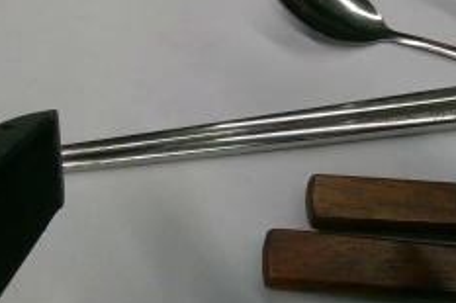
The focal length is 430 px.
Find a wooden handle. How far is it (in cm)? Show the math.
Pixel: (431, 274)
Endpoints: (404, 297), (409, 243)
Size in pixels = sqrt((409 - 404)^2 + (297 - 243)^2) = 54 px
True size ≈ 1.3 cm
Distance = focal length * true size / size in pixels = 430 * 1.3 / 54 = 10.4 cm
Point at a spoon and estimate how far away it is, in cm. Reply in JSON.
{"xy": [321, 0], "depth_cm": 16.7}
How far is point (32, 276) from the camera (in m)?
0.130
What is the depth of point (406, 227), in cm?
11.5
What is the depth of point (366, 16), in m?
0.167
